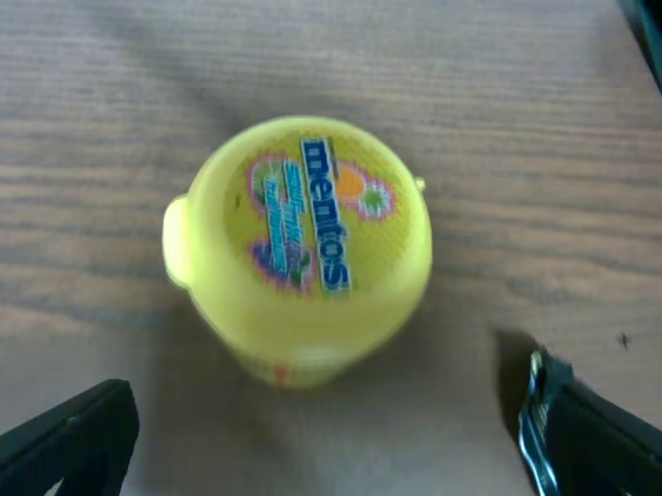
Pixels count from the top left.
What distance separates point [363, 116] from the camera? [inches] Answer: About 8.5 inches.
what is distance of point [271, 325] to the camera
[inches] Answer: It's roughly 3.6 inches from the lens.
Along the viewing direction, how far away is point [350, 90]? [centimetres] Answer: It's roughly 22.1 centimetres from the lens.
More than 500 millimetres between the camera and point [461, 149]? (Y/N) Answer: N.
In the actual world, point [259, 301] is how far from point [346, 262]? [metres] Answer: I'd say 0.019 metres.
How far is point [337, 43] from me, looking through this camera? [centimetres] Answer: Looks like 23.1 centimetres.
